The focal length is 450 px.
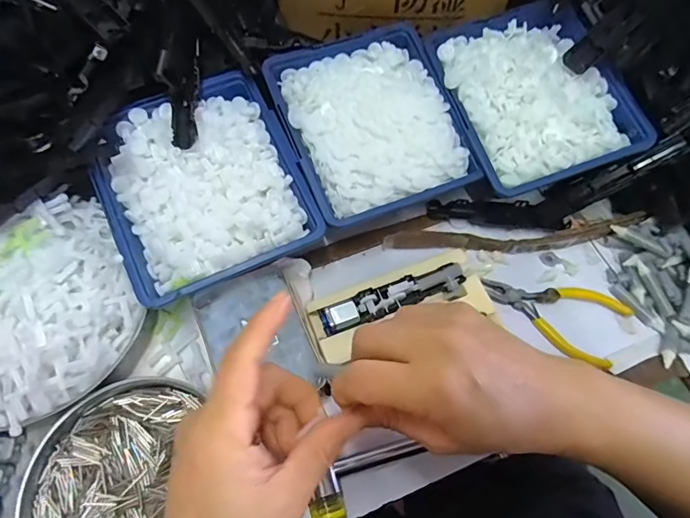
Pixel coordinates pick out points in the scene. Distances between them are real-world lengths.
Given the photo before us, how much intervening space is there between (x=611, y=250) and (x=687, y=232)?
0.055 m

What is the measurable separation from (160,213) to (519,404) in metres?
0.273

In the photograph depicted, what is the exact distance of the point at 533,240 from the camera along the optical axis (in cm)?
38.5

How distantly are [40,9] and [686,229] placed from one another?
523 mm

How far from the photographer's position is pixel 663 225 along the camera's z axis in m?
0.381

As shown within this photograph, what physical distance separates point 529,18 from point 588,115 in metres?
0.110

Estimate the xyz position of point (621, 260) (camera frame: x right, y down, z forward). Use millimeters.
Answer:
(241, 1, 395)

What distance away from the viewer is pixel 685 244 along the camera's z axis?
1.199ft

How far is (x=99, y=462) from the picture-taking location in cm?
30.6

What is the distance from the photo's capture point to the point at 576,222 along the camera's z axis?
0.413m

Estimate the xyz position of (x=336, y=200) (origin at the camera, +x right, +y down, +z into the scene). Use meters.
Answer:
(-0.007, -0.047, 0.361)

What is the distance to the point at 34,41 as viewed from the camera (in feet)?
1.060

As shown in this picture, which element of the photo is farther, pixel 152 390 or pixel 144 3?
pixel 144 3

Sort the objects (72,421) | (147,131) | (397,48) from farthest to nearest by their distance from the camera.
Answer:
(397,48) > (147,131) > (72,421)

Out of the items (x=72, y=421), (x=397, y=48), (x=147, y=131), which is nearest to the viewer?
(x=72, y=421)

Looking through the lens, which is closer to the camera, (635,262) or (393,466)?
(393,466)

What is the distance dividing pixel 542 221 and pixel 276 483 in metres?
0.314

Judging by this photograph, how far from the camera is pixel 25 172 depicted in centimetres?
33.0

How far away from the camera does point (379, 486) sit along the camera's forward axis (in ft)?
1.041

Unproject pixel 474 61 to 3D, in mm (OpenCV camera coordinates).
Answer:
(110, -168, 384)

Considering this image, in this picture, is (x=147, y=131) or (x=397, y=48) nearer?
(x=147, y=131)

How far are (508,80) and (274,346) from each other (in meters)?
0.289

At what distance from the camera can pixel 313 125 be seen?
0.371 metres
